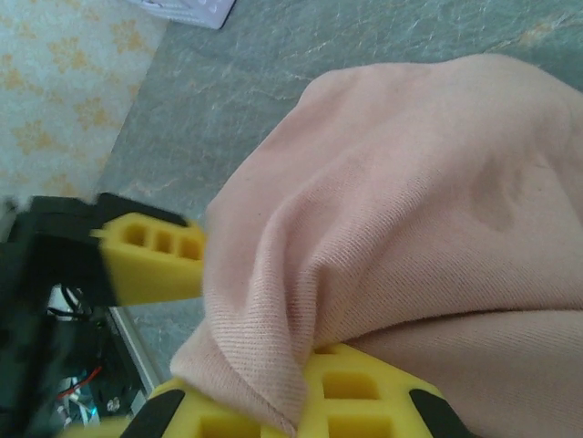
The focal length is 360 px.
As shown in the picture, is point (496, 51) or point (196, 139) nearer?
point (496, 51)

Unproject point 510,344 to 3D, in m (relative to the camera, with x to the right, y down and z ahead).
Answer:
(0.054, 0.032, 0.089)

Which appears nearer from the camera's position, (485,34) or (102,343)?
(485,34)

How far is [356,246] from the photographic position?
0.077 meters

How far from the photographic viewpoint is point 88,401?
0.412m

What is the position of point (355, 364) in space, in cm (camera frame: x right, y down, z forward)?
(1.2, 3.0, 7.2)

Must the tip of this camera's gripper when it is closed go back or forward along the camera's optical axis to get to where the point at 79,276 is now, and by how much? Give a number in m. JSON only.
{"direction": "forward", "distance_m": 0.042}

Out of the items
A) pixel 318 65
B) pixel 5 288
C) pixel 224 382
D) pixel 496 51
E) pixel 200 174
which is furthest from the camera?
pixel 200 174

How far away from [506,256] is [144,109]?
1.826 feet

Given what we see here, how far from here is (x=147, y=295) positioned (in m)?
0.151

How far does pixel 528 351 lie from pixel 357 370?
0.050 meters

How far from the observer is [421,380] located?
66mm

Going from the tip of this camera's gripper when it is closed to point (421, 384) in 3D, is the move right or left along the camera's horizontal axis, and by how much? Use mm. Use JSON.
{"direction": "right", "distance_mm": 23}

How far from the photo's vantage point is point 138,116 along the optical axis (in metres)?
0.544

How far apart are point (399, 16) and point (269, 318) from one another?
10.61 inches

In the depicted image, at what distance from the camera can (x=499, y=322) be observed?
8.9 cm

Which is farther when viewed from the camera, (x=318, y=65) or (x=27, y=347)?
(x=318, y=65)

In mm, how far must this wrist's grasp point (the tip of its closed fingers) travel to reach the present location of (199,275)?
71

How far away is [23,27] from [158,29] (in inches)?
7.54

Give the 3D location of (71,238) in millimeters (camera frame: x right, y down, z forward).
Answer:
(-80, 8, 126)

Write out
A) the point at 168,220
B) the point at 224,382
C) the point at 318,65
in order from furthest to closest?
the point at 318,65, the point at 168,220, the point at 224,382

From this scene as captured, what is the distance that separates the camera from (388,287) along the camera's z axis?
0.267 ft

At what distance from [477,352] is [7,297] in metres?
0.137

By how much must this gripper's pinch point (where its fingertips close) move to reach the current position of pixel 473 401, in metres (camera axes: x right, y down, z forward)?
(0.048, 0.016, 0.003)

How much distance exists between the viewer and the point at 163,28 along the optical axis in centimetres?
61.5

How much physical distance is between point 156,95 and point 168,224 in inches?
17.06

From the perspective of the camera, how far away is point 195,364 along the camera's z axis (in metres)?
0.065
